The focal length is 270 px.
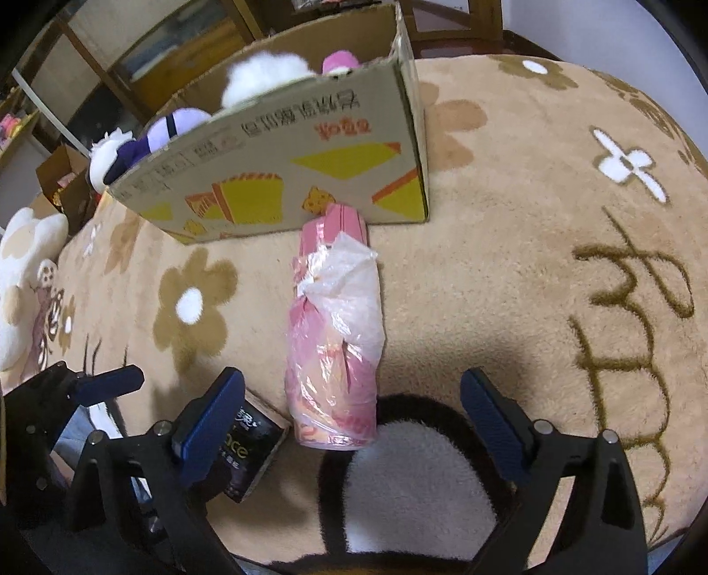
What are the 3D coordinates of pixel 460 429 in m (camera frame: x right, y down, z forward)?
(0.055, 0.070, 0.121)

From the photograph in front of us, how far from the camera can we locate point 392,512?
0.114 m

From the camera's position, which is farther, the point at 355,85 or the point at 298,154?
the point at 298,154

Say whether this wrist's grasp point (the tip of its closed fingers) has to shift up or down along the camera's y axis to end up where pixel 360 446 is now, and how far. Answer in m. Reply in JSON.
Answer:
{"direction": "down", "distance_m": 0.040}

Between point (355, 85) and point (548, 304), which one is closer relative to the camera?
point (355, 85)

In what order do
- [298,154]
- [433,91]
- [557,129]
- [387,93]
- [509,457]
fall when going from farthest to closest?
[433,91] > [557,129] > [298,154] > [387,93] > [509,457]

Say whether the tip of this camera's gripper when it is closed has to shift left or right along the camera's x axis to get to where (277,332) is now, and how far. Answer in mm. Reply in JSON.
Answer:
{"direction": "left", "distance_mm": 51}

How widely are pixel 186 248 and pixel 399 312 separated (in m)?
0.222

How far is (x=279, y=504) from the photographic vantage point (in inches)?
5.20

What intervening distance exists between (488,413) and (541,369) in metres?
0.063

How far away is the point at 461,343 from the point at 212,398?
0.121m

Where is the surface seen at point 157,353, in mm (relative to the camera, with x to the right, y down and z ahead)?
(-183, 56, 204)

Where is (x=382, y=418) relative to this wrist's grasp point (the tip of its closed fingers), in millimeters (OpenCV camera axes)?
(15, 31, 7)

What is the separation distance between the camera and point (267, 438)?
0.131 meters

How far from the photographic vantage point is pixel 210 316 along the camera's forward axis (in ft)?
0.646

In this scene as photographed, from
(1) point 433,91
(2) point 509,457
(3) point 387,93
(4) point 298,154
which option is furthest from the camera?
(1) point 433,91

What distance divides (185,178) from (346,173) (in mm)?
104

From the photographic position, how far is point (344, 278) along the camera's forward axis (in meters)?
0.144

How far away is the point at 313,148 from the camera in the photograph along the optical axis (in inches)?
4.62

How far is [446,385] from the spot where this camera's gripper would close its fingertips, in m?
0.049

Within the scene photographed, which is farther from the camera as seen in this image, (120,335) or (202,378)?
(120,335)

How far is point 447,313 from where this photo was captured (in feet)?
0.473

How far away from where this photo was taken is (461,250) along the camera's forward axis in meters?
0.154

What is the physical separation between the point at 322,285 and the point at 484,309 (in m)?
0.090

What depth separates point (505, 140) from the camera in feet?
0.559

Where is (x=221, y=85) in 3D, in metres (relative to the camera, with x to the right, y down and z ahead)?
(-0.132, -0.209, 0.191)

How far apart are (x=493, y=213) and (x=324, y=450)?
178 mm
